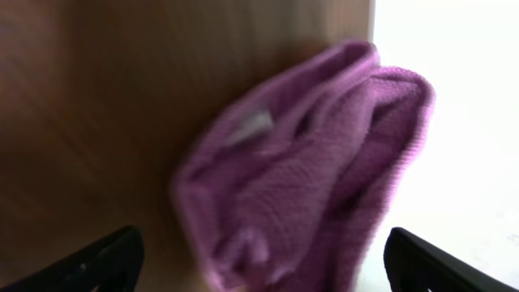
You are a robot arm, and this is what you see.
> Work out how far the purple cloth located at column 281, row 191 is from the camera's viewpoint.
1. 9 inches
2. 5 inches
2.
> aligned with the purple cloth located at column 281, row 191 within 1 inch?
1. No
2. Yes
2.
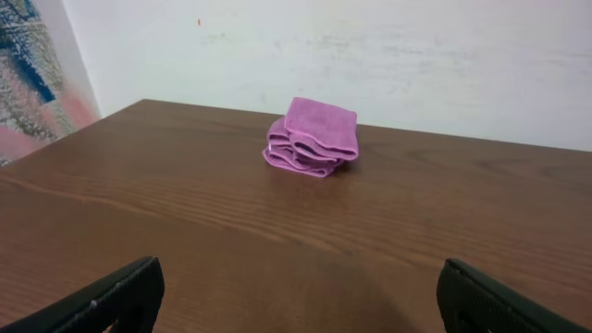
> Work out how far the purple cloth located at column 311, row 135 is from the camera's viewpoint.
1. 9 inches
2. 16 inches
2.
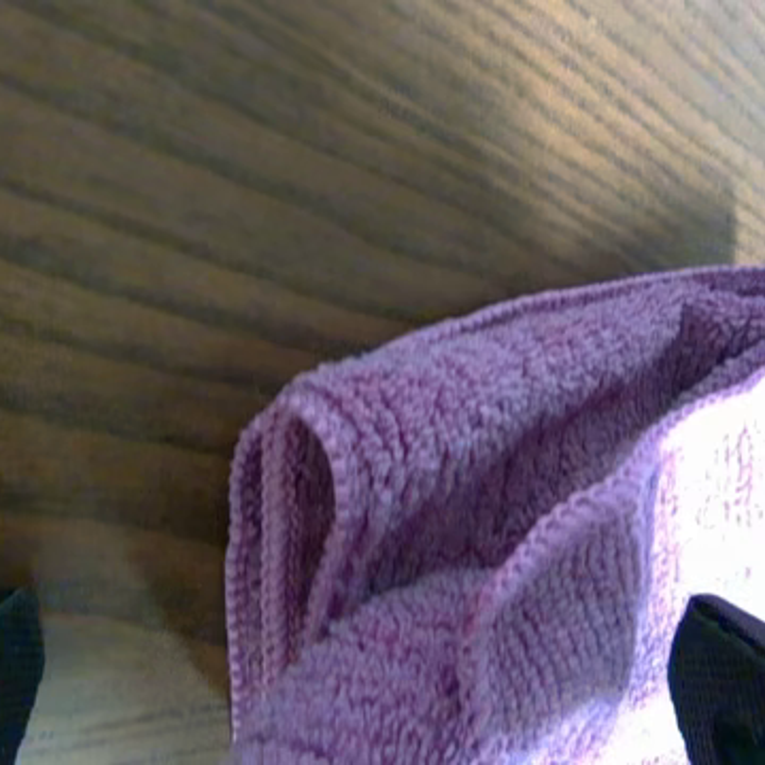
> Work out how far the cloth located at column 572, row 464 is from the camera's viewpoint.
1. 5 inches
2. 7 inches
1.
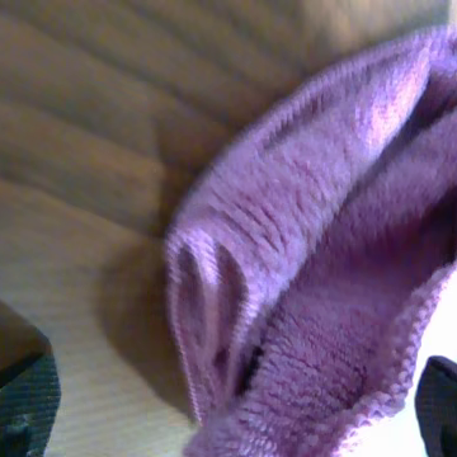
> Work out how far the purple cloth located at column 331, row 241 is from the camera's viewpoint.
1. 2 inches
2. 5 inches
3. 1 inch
2.
